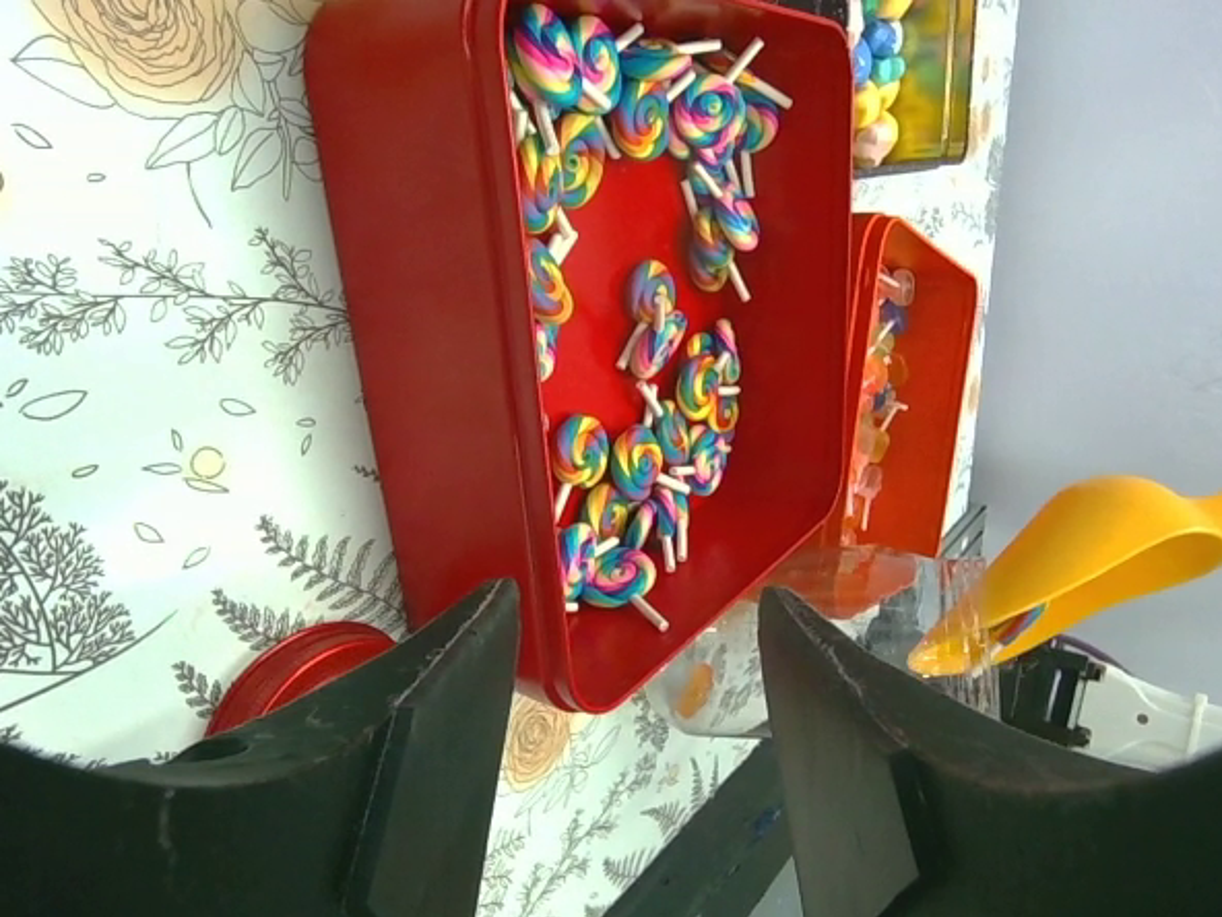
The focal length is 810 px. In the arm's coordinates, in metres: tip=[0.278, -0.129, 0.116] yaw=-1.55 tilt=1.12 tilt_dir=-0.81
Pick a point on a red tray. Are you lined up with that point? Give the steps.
Red tray: at (405, 73)
Spot straight below the gripper: (307, 523)
Gap right in the image ≈ 0.006 m
Gap up in the image ≈ 0.100 m
Image right, in the arm's axes = (cos(yaw), sin(yaw)) = (cos(-1.55), sin(-1.55)) = (0.021, -1.000)
Image up, in the arm's axes = (-sin(yaw), cos(yaw)) = (1.000, 0.021)
Move = gap right · image right + gap up · image up = 0.006 · (0.021, -1.000) + 0.100 · (1.000, 0.021) = (0.100, -0.004) m
Target = tip + move = (0.278, -0.129) + (0.100, -0.004) = (0.378, -0.133) m
Length of the move = √(0.100² + (-0.004)²) = 0.100 m
Lined up (within 0.02 m)? 0.100 ≥ 0.02, so no
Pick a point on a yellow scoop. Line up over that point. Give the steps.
Yellow scoop: at (1121, 538)
Spot straight below the gripper: (307, 523)
Gap right in the image ≈ 0.191 m
Gap up in the image ≈ -0.020 m
Image right, in the arm's axes = (cos(yaw), sin(yaw)) = (cos(-1.55), sin(-1.55)) = (0.021, -1.000)
Image up, in the arm's axes = (-sin(yaw), cos(yaw)) = (1.000, 0.021)
Move = gap right · image right + gap up · image up = 0.191 · (0.021, -1.000) + (-0.020) · (1.000, 0.021) = (-0.016, -0.191) m
Target = tip + move = (0.278, -0.129) + (-0.016, -0.191) = (0.262, -0.320) m
Length of the move = √((-0.016)² + (-0.191)²) = 0.192 m
Lined up before the move (within 0.02 m)? 0.192 ≥ 0.02, so no
